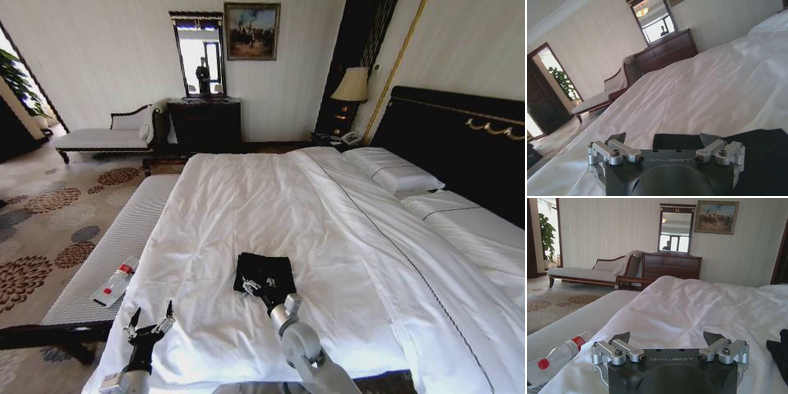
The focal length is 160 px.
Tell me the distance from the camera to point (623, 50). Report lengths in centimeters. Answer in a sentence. It's about 362 cm away.
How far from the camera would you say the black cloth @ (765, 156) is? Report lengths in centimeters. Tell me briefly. Approximately 25 cm.
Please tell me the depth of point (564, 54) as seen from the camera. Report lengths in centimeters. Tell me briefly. 396 cm, roughly.
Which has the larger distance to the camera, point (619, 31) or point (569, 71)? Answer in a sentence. Point (569, 71) is the farther one.
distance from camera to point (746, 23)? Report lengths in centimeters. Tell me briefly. Close to 295 cm.
